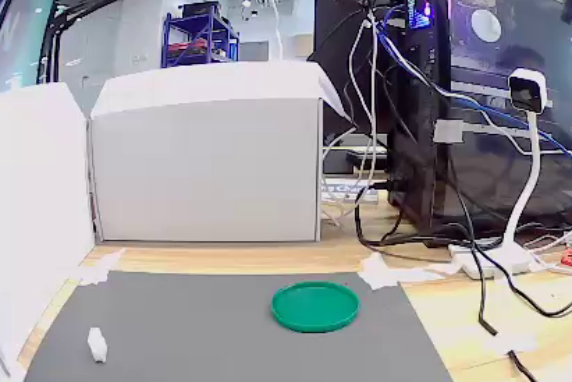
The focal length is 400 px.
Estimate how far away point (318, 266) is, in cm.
47.3
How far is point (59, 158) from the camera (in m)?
0.37
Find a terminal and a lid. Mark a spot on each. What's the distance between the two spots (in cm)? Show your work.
Terminal: at (98, 346), depth ≈ 26.1 cm
Lid: at (316, 306), depth ≈ 38.3 cm
Difference in the image plane ≈ 19.3 cm
Depth difference = 38.3 − 26.1 = 12.2 cm
Straight-line distance = √(difference in the image plane² + depth difference²) = √(19.3² + 12.2²) = 22.8 cm
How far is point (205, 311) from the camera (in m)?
0.37
